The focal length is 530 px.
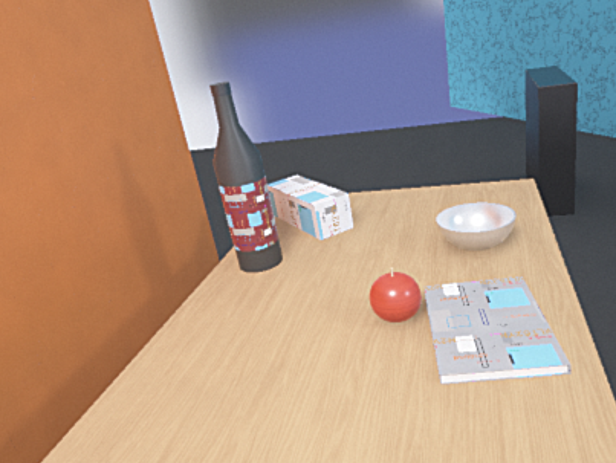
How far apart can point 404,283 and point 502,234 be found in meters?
0.222

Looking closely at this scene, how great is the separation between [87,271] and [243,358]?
0.396 m

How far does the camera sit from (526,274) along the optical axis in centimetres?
72.3

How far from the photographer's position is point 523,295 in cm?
65.4

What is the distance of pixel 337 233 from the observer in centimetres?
97.6

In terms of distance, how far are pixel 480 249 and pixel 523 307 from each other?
0.605 ft

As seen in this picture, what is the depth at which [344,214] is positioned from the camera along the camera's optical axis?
0.974 meters

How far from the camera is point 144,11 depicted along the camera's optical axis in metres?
1.121

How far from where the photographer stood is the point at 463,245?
2.609 ft

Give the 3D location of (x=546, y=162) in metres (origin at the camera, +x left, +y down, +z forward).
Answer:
(-1.205, -0.347, 2.632)

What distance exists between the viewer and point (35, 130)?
0.830 metres

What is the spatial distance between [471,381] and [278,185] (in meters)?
0.639

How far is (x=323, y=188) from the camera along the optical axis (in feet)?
3.333

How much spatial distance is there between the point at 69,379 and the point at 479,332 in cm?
64.2

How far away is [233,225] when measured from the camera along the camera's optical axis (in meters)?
0.864

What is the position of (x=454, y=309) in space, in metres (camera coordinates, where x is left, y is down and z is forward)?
(-0.184, 0.098, 0.654)

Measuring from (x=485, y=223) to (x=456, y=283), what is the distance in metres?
0.196

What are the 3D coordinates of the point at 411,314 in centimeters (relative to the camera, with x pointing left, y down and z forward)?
(-12.9, 10.2, 65.0)
